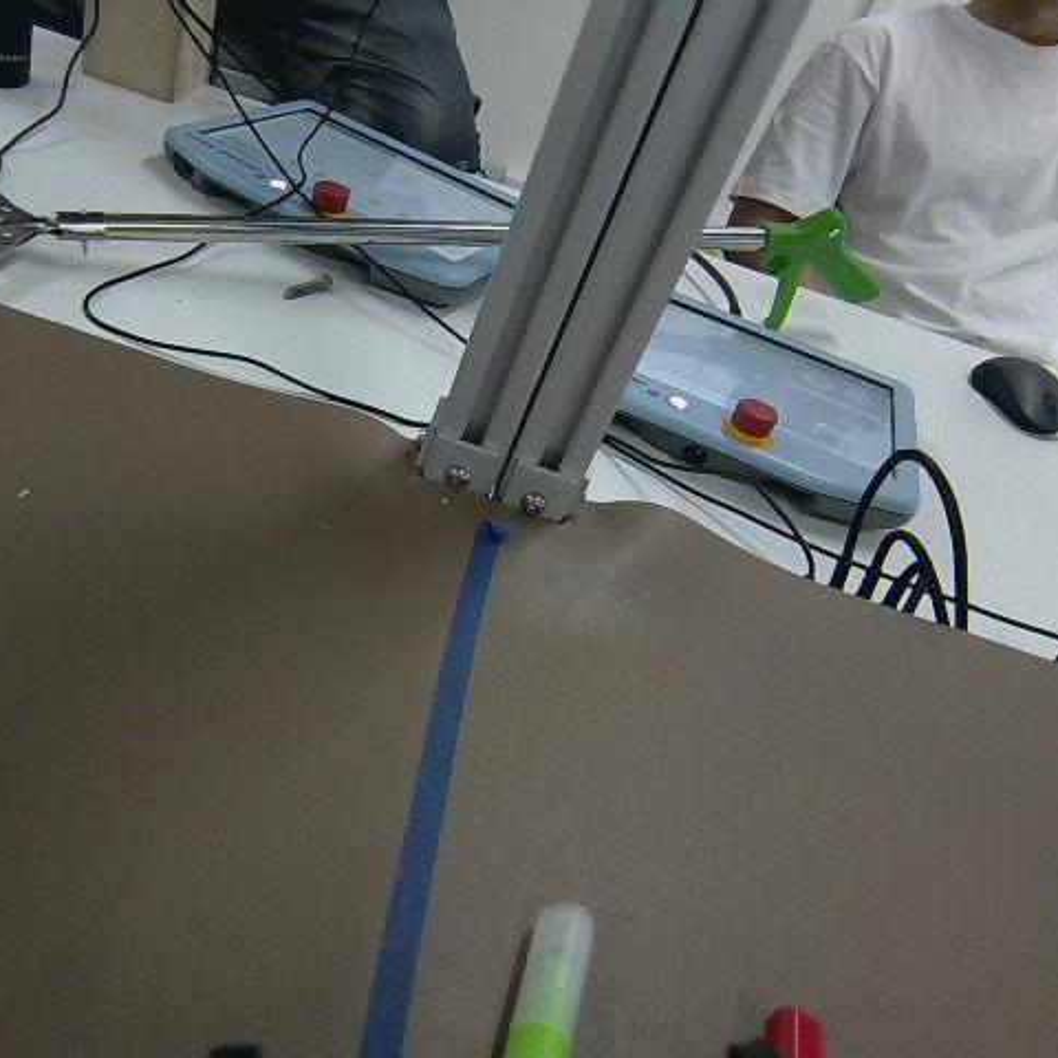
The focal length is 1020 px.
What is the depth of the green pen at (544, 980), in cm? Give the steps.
True size ~ 1.6 cm
Opposite edges: (523, 977), (582, 988)
Size in the image = sqrt((582 - 523)**2 + (988 - 977)**2) = 60 px
Distance from the camera = focal length * true size / size in the image = 1020 * 1.6 / 60 = 27.2 cm
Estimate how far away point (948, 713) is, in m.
0.40
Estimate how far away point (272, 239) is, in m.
0.73
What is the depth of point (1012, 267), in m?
1.22
